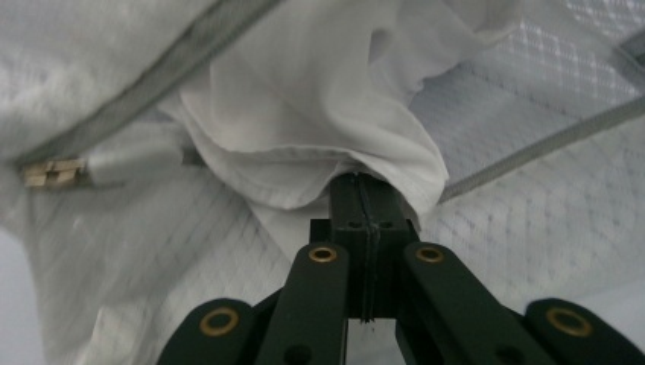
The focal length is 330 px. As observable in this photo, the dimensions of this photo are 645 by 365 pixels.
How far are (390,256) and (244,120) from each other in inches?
2.41

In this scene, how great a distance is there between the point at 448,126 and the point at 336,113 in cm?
7.7

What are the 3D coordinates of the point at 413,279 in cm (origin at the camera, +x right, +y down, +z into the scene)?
(1.8, 1.9, 6.6)

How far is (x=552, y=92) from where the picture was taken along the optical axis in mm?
157

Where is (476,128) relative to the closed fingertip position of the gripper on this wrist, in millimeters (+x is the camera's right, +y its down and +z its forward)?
(61, -32, 37)

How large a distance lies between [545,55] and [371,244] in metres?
0.157

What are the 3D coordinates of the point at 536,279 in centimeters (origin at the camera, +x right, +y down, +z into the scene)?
(7.5, 3.4, 11.6)

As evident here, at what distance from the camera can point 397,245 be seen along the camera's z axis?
0.077 metres

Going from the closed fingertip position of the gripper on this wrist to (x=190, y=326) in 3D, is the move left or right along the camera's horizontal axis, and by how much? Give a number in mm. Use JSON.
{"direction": "left", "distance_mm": 32}

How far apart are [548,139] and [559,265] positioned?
5.6 cm

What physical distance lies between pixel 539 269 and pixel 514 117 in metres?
0.071

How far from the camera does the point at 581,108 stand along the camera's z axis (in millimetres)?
151

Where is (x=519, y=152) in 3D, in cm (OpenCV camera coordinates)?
(8.4, -1.3, 14.0)

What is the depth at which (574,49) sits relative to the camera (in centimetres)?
16.7

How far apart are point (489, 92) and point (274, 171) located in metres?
0.116

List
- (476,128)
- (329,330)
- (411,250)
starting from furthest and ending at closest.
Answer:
(476,128) → (411,250) → (329,330)

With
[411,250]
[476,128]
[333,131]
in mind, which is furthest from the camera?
[476,128]

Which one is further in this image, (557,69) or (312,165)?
(557,69)

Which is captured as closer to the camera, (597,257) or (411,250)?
(411,250)

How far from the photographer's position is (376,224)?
0.079 metres

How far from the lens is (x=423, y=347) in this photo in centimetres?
6.6

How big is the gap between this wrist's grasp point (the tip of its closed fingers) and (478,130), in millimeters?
77

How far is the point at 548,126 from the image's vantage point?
0.147 metres

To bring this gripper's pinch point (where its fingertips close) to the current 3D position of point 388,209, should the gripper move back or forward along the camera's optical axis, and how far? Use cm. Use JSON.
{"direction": "back", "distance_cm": 2.7}

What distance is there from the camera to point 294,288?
0.061m

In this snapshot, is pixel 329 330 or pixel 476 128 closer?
pixel 329 330

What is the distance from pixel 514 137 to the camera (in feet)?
0.477
